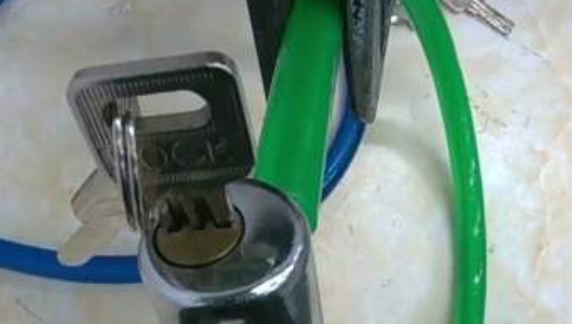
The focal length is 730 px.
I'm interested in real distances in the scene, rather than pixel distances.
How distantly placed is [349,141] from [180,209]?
9.39 inches

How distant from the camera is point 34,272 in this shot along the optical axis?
29.8 centimetres

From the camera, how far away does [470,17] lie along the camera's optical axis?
36.2 centimetres

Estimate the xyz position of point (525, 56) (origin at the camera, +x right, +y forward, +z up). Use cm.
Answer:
(11.4, 35.8, 4.9)

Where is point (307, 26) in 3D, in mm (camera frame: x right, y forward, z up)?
(4, 157, 28)

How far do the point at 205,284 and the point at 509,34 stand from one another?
0.302 metres

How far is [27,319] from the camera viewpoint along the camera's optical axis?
0.303 metres

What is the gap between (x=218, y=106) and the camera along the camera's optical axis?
3.74 inches

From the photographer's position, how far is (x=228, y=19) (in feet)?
1.156

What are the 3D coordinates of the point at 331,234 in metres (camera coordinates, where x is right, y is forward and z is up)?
(0.020, 0.324, -0.033)

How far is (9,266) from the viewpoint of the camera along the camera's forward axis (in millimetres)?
297

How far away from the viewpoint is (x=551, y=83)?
0.355 meters

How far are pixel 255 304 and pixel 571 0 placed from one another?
0.325 metres

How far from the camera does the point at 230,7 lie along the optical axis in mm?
354

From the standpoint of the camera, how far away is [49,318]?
0.304 m

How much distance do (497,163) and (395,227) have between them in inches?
2.27

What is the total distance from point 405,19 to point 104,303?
0.628 ft
